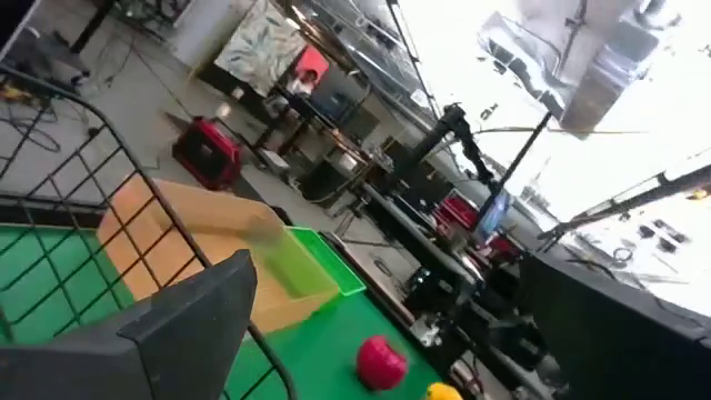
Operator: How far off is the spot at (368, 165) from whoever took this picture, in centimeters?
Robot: Approximately 427.5 centimeters.
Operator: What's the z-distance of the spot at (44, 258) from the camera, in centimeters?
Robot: Approximately 29.1 centimeters.
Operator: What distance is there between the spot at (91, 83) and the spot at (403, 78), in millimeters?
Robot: roughly 2905 millimeters
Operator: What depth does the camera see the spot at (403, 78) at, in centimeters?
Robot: About 402.3 centimeters.
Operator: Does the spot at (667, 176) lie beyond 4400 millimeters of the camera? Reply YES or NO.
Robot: NO.
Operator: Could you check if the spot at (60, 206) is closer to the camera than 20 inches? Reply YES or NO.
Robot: YES.
